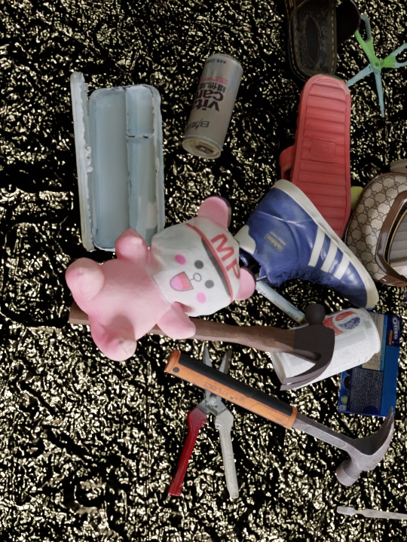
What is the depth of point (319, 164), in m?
0.966
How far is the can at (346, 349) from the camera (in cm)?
93.2
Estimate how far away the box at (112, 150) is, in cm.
81.2
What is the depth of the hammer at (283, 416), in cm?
88.8
